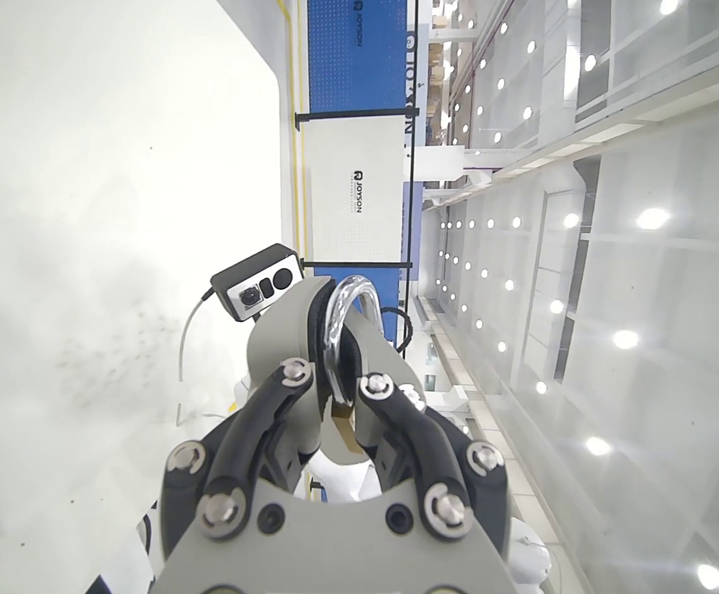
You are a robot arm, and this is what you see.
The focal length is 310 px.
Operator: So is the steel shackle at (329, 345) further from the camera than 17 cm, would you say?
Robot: No
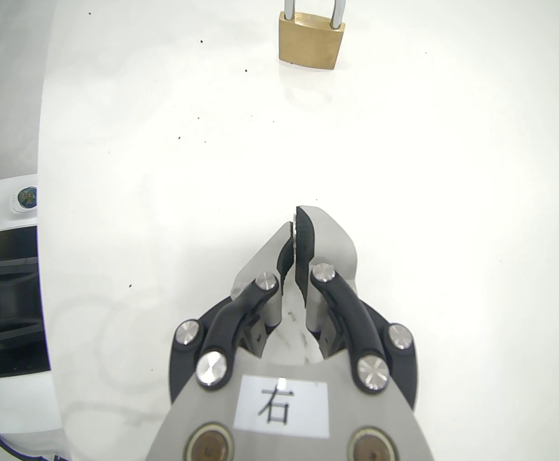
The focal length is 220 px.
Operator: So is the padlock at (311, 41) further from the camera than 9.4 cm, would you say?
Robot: Yes
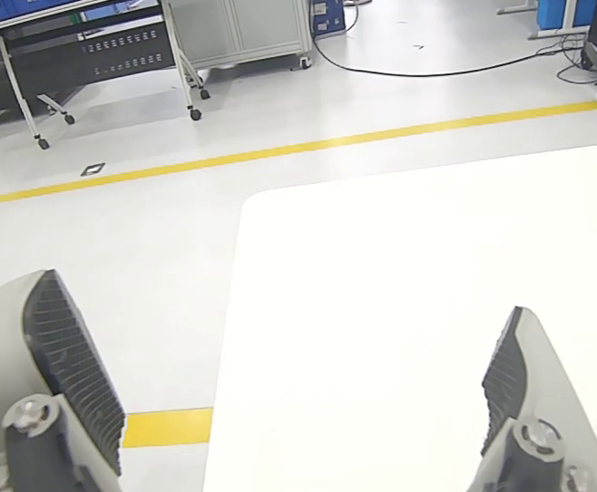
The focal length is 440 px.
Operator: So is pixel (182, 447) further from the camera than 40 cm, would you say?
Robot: Yes
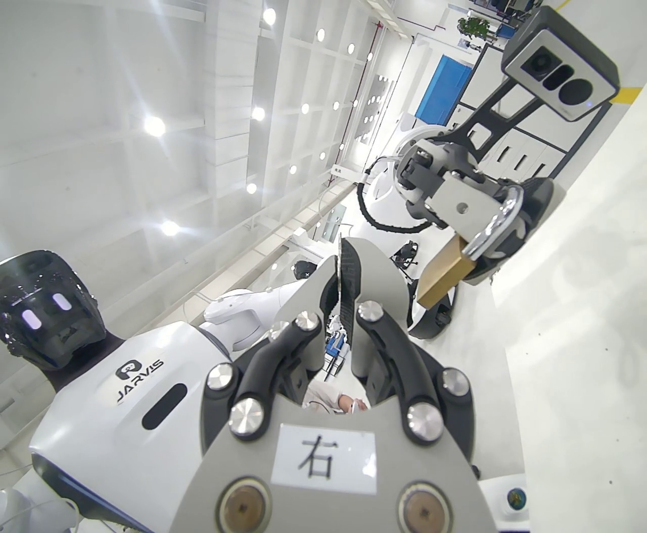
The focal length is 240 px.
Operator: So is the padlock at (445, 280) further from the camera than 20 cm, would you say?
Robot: No
